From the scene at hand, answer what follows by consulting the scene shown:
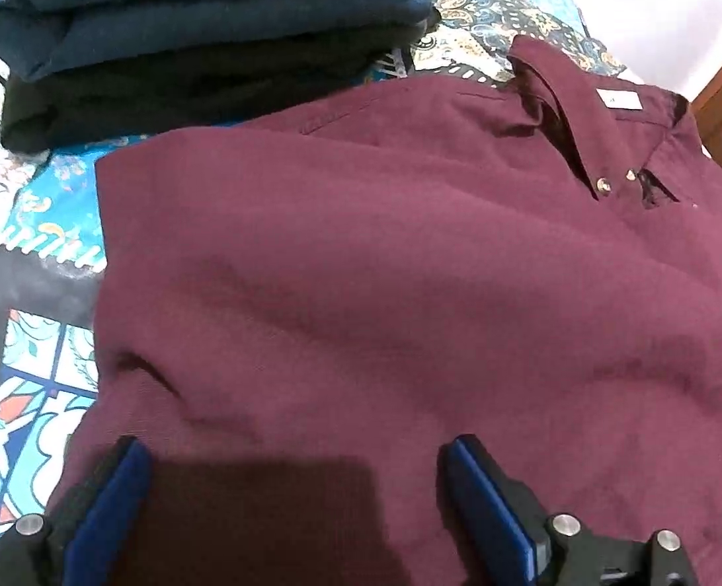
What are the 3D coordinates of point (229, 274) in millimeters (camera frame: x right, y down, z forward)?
(-39, -6, 116)

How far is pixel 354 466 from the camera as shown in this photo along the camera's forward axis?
0.101 metres

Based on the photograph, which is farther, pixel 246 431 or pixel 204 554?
pixel 246 431

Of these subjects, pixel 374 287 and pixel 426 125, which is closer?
pixel 374 287

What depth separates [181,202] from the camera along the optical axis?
13.0 centimetres

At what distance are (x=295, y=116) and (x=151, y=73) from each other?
3.19 inches

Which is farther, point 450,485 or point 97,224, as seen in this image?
point 97,224

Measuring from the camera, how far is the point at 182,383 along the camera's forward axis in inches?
4.10

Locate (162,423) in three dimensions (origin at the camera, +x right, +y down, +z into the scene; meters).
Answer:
(-0.056, 0.037, 0.102)

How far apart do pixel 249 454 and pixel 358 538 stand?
37 millimetres

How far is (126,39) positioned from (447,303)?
0.184m

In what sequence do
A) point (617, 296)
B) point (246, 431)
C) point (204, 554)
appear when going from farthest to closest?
point (617, 296) > point (246, 431) > point (204, 554)

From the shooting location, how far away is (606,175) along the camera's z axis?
0.197 metres

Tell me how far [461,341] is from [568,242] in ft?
0.195

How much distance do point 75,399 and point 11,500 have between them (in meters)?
0.055

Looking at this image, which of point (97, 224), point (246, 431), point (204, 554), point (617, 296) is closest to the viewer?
point (204, 554)

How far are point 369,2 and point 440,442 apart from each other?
199mm

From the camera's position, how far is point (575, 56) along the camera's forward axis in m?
0.256

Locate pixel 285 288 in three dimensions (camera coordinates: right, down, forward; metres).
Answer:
(-0.022, -0.001, 0.116)

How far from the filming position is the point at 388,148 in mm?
165

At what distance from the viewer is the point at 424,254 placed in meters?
0.122

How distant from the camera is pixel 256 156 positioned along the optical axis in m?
0.147

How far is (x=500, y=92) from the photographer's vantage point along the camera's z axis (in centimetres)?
20.8
